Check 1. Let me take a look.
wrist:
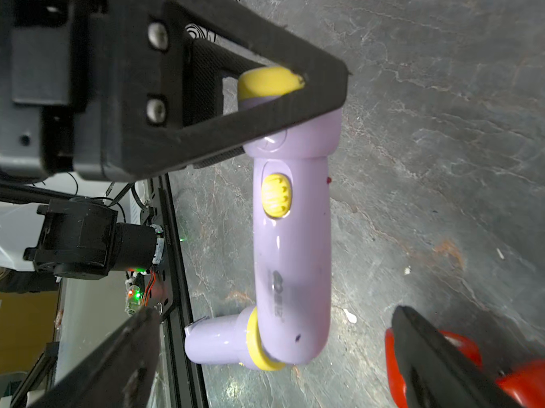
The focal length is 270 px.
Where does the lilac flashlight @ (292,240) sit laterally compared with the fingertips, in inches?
right 0.2 in
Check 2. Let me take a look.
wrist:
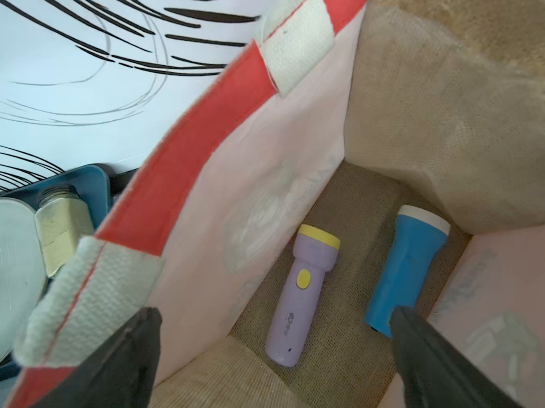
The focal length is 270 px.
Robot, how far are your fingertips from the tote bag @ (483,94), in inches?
5.9 in
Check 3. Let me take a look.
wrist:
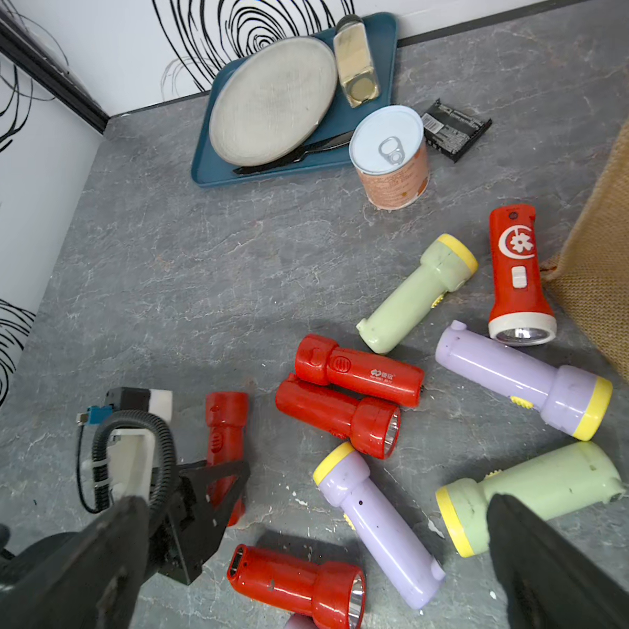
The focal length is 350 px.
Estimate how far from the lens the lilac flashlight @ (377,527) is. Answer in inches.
11.1 in
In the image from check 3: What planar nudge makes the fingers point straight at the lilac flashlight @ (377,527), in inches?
right 1.8 in and down 7.2 in
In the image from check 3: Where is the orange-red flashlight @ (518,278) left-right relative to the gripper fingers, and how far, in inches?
right 6.4 in
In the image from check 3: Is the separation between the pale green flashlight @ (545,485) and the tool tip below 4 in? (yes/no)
no
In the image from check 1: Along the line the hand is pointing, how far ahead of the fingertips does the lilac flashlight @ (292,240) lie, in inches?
0.9 in
